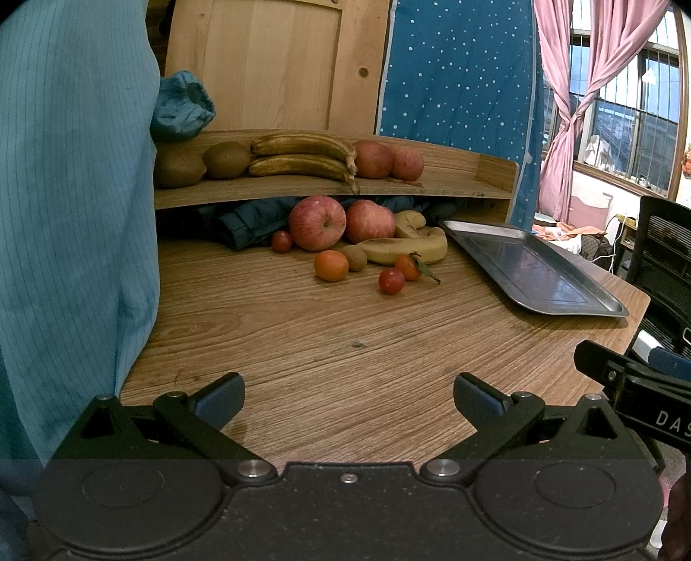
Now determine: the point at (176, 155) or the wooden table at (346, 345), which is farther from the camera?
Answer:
The point at (176, 155).
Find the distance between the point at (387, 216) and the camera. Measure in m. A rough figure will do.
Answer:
0.38 meters.
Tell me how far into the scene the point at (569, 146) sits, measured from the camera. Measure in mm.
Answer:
2003 millimeters.
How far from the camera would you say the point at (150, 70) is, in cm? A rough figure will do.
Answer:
18 centimeters.
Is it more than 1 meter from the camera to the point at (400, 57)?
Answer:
No.
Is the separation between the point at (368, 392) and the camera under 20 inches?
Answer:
Yes.
